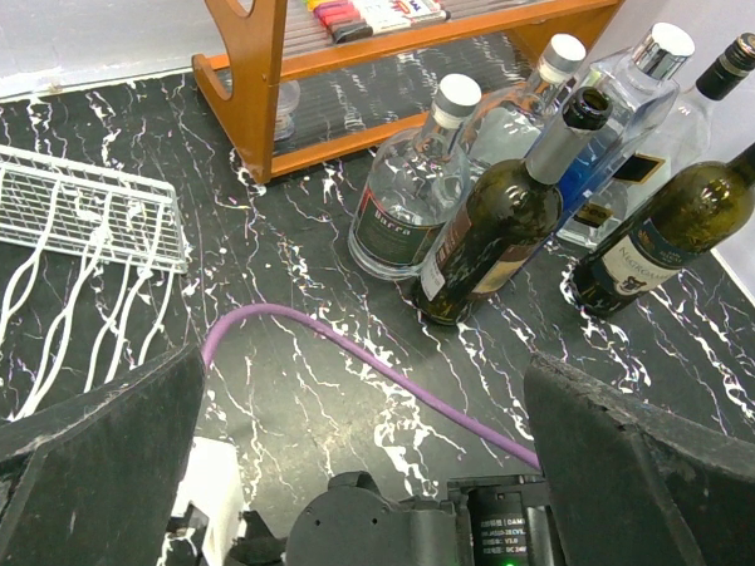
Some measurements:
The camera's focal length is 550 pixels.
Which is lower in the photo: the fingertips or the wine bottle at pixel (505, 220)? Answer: The fingertips
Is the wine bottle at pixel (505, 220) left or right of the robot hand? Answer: Right
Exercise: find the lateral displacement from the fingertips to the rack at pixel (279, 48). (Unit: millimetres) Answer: Left 71 millimetres
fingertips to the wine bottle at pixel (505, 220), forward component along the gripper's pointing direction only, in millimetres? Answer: 230 millimetres
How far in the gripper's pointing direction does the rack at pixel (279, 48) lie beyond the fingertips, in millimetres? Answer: 356 millimetres
